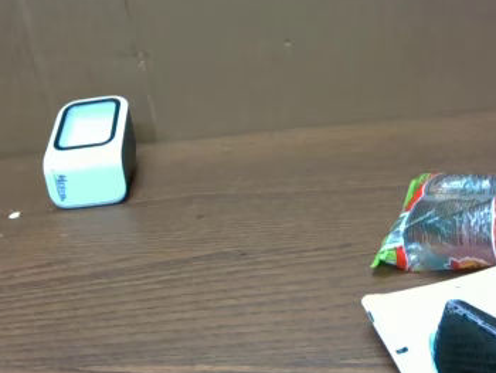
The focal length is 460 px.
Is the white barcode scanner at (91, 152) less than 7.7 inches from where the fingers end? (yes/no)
No.
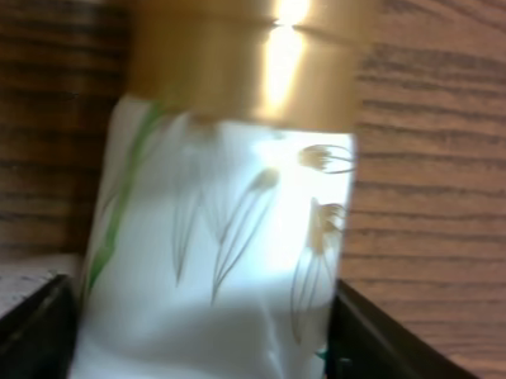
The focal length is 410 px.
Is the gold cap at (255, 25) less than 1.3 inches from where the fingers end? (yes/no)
No.
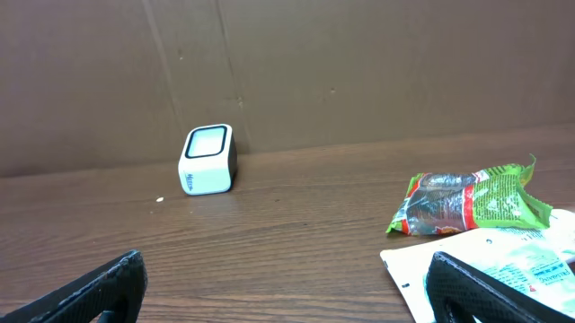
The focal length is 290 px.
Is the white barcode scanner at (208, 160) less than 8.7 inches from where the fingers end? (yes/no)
No.
